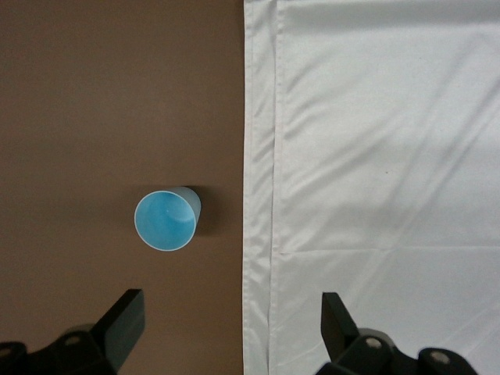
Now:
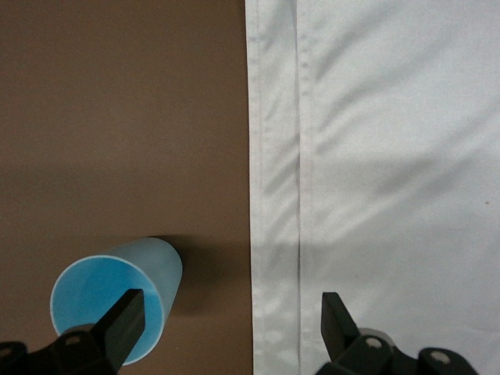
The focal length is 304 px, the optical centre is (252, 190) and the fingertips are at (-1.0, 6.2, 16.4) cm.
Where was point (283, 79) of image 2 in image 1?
[266, 92]
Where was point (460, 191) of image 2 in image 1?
[370, 165]
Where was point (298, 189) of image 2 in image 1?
[273, 160]
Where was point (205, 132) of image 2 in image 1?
[216, 122]
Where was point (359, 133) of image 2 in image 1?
[312, 127]
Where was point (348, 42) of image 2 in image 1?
[306, 71]
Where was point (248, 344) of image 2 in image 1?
[240, 253]
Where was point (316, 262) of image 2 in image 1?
[282, 205]
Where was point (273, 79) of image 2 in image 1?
[260, 91]
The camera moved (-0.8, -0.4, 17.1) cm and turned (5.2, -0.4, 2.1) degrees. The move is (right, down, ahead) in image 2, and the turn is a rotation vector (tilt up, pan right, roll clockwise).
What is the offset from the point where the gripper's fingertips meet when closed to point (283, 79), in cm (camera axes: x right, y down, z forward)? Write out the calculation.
Same point in image 1: (266, 92)
Lens distortion: small
Without the rotation = (266, 92) rotated by (-5.2, 0.4, -2.1) degrees = (265, 121)
Parallax in y = 121 - 79 = 42 px
Pixels from centre = 121 - 190 = -69 px
Depth = (focal length × move down - pixels from centre × move ahead) / parallax = (304 × (-0.4) - (-69) × 17.1) / 42 = (-121.6 - (-1179.9)) / 42 = 1058.3 / 42 = 25.2 cm
Right of the camera = (x - centre x) × depth / focal length = (283 - 252) × 25.2 / 304 = 2.6 cm
Down from the camera = (y - centre y) × depth / focal length = (79 - 190) × 25.2 / 304 = -9.2 cm
Offset = (right, down, depth) - fingertips = (2.6, -9.2, 25.2) - (-1.0, 6.2, 16.4) = (3.6, -15.4, 8.8) cm
Would the fingertips close on that exact spot? no
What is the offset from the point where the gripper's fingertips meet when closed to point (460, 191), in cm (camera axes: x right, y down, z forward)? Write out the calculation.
Same point in image 1: (370, 165)
Lens distortion: small
Without the rotation = (370, 165) rotated by (-5.2, 0.4, -2.1) degrees = (371, 188)
Parallax in x = 371 - 460 = -89 px
Pixels from centre = 371 - 252 = 119 px
Depth = (focal length × move right - pixels from centre × move ahead) / parallax = (304 × (-0.8) - 119 × 17.1) / (-89) = (-243.2 - 2034.9) / (-89) = -2278.1 / (-89) = 25.6 cm
Right of the camera ≈ 17.8 cm
Down from the camera ≈ 0.1 cm
Offset = (right, down, depth) - fingertips = (17.8, 0.1, 25.6) - (-1.0, 6.2, 16.4) = (18.8, -6.1, 9.2) cm
Would the fingertips close on that exact spot? no
